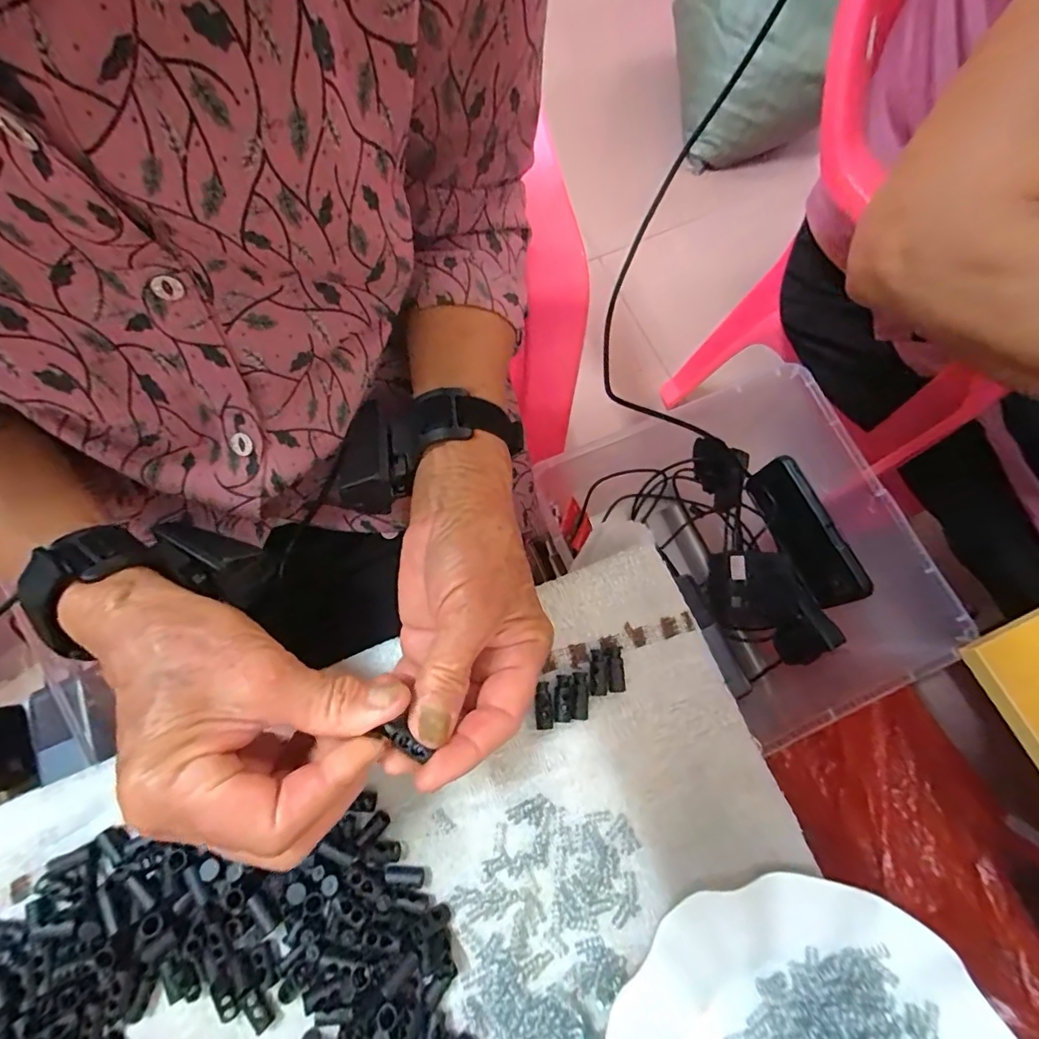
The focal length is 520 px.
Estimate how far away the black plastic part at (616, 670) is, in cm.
28.4
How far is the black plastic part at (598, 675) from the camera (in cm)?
28.4
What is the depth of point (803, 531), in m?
0.560
